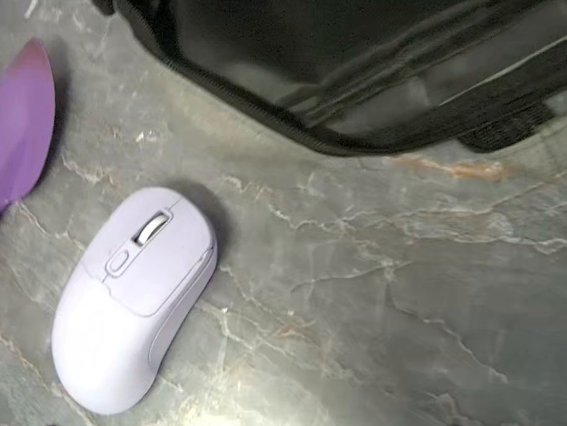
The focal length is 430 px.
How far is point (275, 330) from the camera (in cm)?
19.9
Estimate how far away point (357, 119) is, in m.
0.193
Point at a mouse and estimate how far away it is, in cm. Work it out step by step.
Location: (145, 268)
Endpoints: (75, 269), (179, 326)
Size in pixels = √((179 - 75)² + (326 - 269)²) = 119 px
True size ≈ 5.6 cm
Distance from the camera = focal length × true size / size in pixels = 430 × 5.6 / 119 = 20.2 cm
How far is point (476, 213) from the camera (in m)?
0.180
